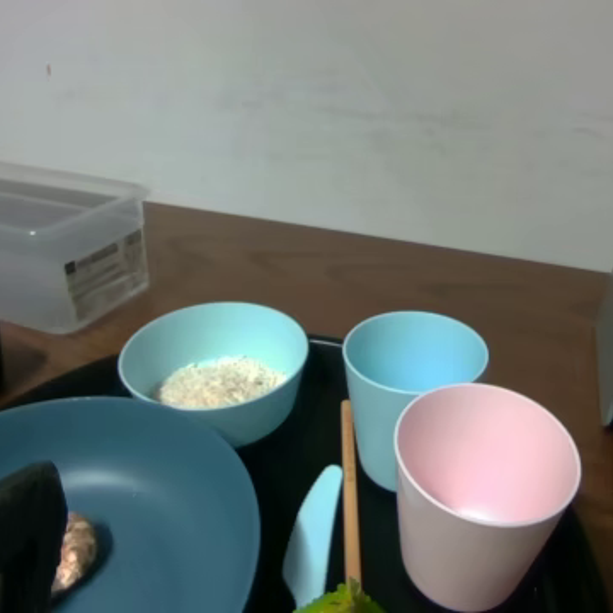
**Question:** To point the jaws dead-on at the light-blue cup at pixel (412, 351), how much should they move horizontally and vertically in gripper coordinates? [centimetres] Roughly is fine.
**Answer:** The sideways and vertical offset from the gripper's axis to the light-blue cup at pixel (412, 351) is 4 cm right and 9 cm down.

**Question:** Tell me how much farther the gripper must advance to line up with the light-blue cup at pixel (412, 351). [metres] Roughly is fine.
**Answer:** 0.21 m forward.

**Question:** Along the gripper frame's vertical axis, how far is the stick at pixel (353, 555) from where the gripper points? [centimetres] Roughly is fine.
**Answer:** For the arm to point straight at the stick at pixel (353, 555), its up/down shift in the gripper frame is 15 cm down.

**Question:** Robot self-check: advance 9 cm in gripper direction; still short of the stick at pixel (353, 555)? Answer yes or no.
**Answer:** yes

